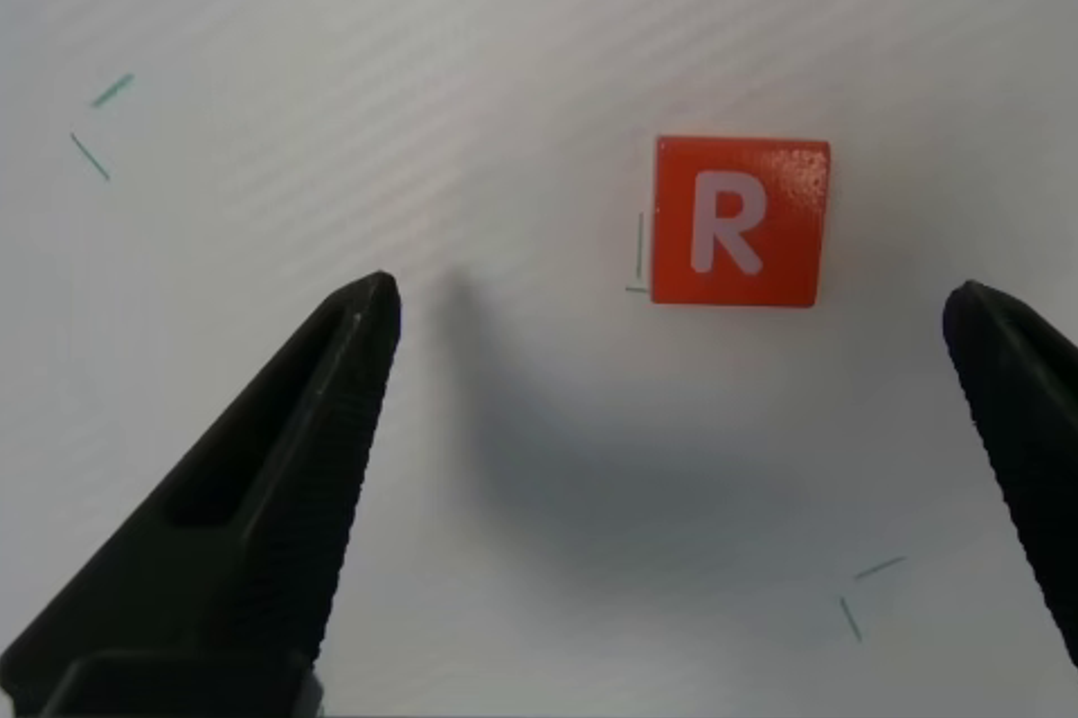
### Looking at the orange block at column 741, row 187, how wide is it?
Options: 0.01 m | 0.12 m | 0.06 m | 0.03 m
0.03 m

